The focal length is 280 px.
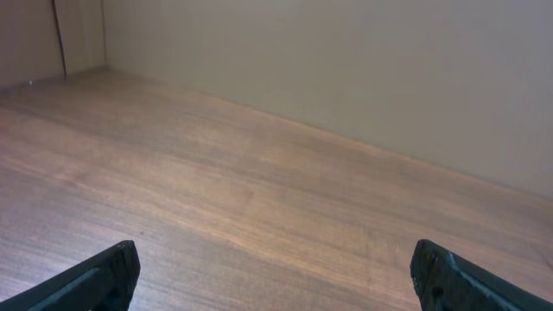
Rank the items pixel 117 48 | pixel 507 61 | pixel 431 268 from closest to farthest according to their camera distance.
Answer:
pixel 431 268
pixel 507 61
pixel 117 48

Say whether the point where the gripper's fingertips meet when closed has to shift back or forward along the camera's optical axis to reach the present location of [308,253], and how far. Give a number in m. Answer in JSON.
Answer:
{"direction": "forward", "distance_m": 0.229}

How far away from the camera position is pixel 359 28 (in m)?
0.520

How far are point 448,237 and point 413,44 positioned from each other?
1.120 ft

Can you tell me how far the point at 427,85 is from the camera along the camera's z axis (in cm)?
54.2

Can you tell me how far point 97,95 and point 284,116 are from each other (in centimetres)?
37.8

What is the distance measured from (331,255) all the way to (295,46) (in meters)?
0.409

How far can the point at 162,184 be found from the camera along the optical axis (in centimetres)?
36.6

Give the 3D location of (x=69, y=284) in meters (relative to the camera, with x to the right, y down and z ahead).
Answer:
(-0.049, 0.030, 0.065)

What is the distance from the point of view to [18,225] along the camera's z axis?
0.887 feet

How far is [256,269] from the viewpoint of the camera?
11.44 inches

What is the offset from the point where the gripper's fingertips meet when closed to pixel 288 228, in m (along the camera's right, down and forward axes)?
(0.015, 0.057, 0.256)

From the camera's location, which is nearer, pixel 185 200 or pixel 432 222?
pixel 185 200

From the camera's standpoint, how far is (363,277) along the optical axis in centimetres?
31.2

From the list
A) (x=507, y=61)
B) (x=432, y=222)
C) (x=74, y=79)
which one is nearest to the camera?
(x=432, y=222)

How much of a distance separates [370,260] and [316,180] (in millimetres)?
154

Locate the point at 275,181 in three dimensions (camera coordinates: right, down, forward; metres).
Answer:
(-0.003, 0.039, 0.428)

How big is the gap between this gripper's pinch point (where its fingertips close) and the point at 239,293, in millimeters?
198

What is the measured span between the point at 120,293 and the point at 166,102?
0.538 meters

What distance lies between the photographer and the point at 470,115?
55.0cm

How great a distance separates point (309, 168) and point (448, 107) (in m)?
0.316

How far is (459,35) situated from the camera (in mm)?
490

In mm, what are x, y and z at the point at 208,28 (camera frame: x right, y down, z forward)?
(-142, -266, 580)

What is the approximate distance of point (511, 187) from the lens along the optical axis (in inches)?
23.58

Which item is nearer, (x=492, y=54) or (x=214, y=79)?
(x=492, y=54)

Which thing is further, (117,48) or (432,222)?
(117,48)

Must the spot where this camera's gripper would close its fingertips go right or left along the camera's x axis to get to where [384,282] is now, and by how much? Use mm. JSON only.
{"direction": "right", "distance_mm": 123}
